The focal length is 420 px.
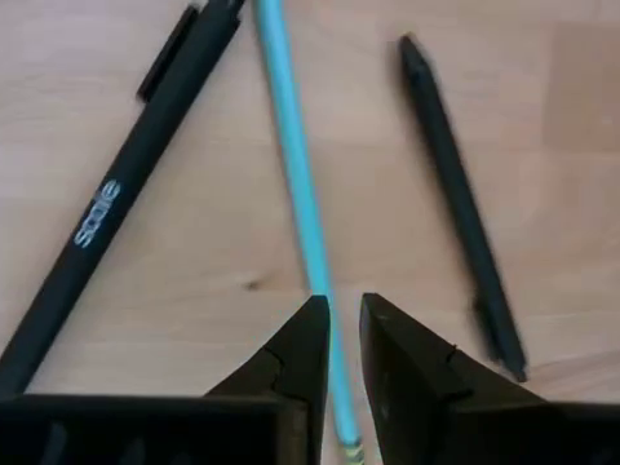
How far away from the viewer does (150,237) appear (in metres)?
0.125

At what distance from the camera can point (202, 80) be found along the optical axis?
0.383ft

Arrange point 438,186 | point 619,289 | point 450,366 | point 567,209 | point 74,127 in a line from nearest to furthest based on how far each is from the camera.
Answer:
point 450,366
point 74,127
point 438,186
point 567,209
point 619,289

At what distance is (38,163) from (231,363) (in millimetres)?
85

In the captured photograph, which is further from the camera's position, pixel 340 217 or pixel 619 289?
pixel 619 289

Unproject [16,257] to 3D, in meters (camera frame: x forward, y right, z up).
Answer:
(0.114, -0.083, -0.007)

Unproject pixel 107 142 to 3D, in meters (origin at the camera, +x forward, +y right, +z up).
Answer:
(0.116, -0.057, 0.025)

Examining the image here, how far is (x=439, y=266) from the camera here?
16.2 centimetres

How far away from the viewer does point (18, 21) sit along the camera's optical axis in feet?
0.341

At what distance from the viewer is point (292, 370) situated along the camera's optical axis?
0.212 feet

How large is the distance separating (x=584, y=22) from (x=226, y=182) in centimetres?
14.9

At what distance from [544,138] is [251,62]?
4.66 inches

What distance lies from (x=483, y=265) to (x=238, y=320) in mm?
93

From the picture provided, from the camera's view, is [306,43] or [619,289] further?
[619,289]

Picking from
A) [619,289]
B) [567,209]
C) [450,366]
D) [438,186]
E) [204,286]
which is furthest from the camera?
[619,289]

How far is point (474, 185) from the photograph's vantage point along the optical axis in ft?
0.525

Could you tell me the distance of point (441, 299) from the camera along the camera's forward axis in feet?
0.541

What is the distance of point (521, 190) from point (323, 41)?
98 mm

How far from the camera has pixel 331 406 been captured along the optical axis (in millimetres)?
156

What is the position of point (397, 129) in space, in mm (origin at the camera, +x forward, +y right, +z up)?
(145, 30, 35)

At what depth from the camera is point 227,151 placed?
12.7 cm

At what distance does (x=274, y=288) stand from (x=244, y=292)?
0.033 feet

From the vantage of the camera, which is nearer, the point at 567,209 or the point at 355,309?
the point at 355,309
